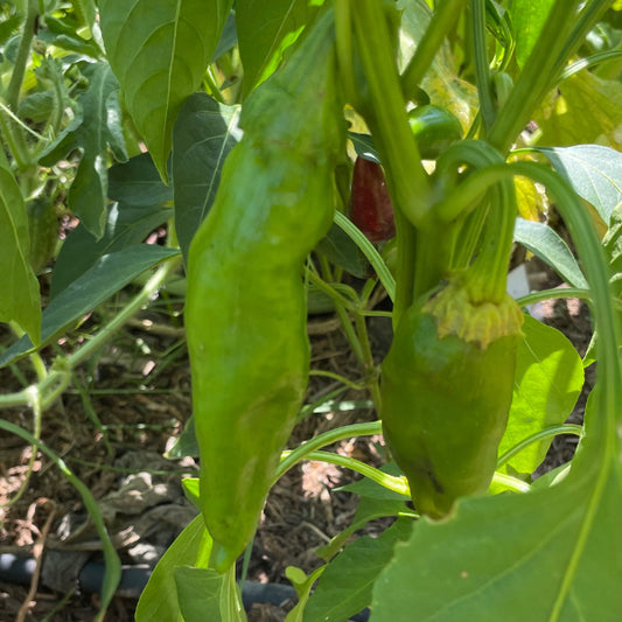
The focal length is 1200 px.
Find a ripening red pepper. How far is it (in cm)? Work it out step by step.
Location: (371, 202)
Edge pixels: (362, 158), (379, 240)
Size in the image = √((379 - 362)² + (240 - 158)²) = 84 px
Real size ≈ 3.4 cm
Distance = focal length × real size / size in the image = 1200 × 3.4 / 84 = 48.6 cm
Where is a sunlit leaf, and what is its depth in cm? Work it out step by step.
Location: (200, 159)
Edge pixels: (184, 257), (211, 99)
Size in the image = √((211 - 184)² + (257 - 99)²) = 160 px
Real size ≈ 5.3 cm
Distance = focal length × real size / size in the image = 1200 × 5.3 / 160 = 39.8 cm
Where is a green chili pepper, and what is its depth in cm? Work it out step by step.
Location: (260, 288)
Edge pixels: (214, 564), (326, 13)
Size in the image = √((326 - 214)² + (564 - 13)²) = 562 px
Real size ≈ 13.6 cm
Distance = focal length × real size / size in the image = 1200 × 13.6 / 562 = 29.0 cm
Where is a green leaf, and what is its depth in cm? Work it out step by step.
Location: (522, 547)
Edge pixels: (375, 620), (620, 496)
Size in the image = √((620 - 375)² + (620 - 496)²) = 275 px
Real size ≈ 6.1 cm
Distance = focal length × real size / size in the image = 1200 × 6.1 / 275 = 26.6 cm
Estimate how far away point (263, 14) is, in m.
0.348
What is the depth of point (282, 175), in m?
0.281
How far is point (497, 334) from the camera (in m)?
0.294
